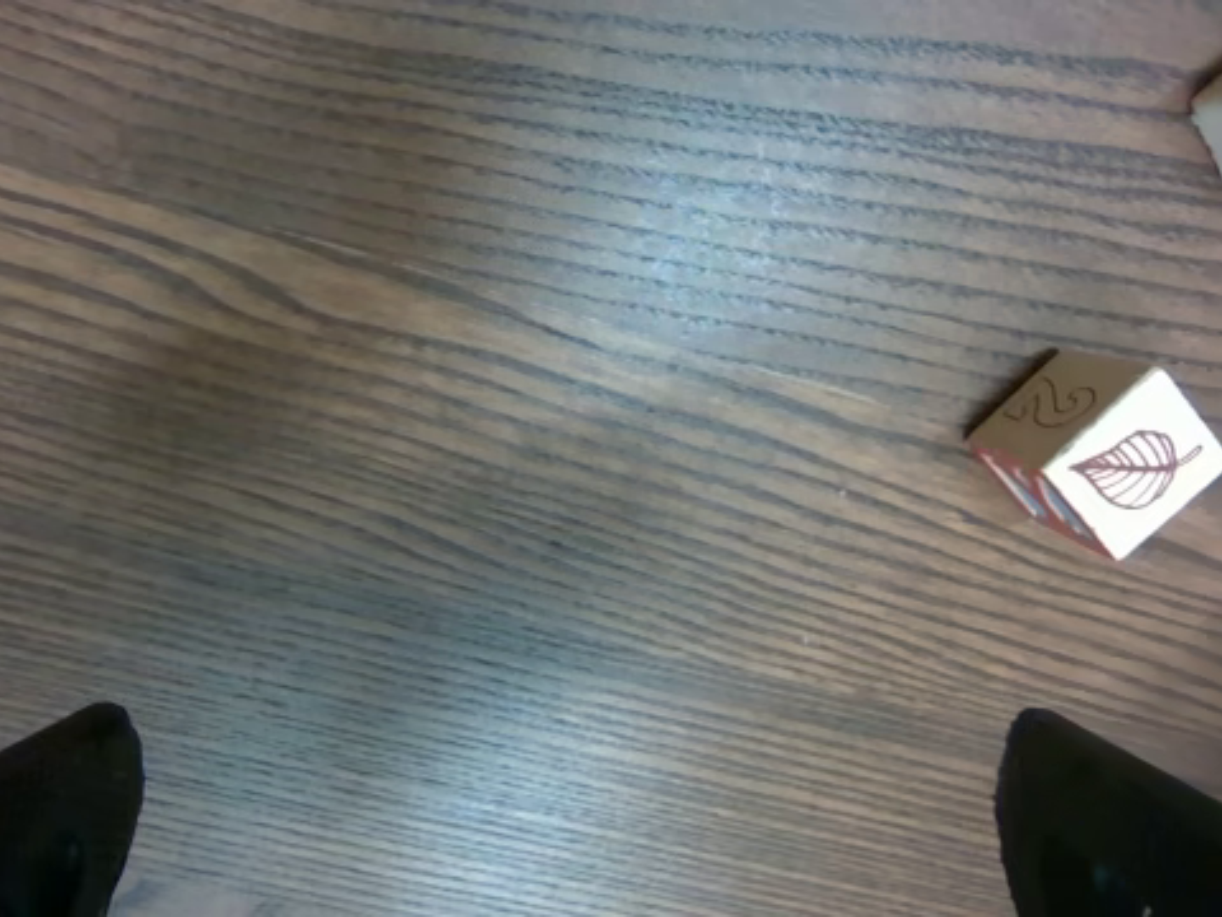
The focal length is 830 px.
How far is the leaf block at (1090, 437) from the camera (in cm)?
16.7
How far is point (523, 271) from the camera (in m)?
0.18
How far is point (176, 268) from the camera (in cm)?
17.4
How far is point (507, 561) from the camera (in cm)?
19.4
